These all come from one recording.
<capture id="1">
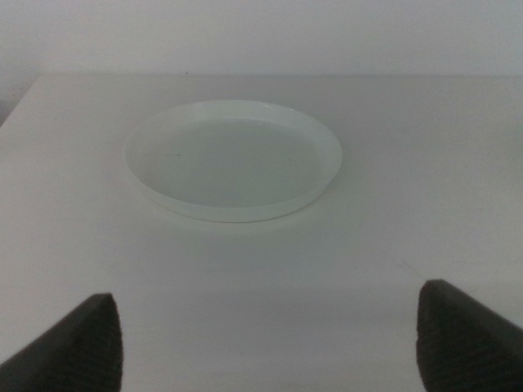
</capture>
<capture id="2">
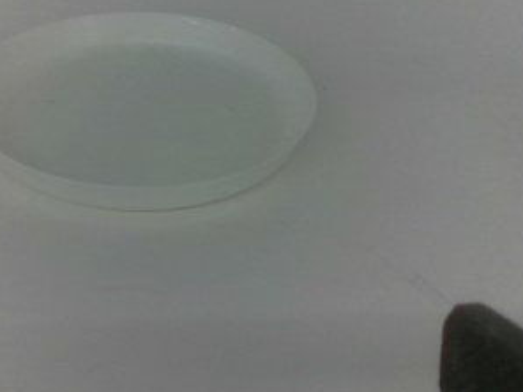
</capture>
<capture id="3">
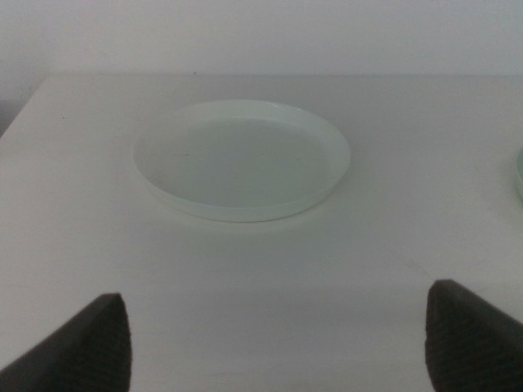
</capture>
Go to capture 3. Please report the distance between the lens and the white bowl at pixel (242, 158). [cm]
43.9
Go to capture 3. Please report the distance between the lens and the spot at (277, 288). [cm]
31.5
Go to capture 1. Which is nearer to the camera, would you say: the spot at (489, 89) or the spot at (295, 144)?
spot at (295, 144)
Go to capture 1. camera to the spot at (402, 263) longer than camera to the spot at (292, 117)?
No
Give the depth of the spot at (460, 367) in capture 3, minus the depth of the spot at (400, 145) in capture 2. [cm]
-32.8
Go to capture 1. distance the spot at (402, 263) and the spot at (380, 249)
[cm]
1.8
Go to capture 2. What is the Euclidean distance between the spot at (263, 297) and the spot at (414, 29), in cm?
28.9
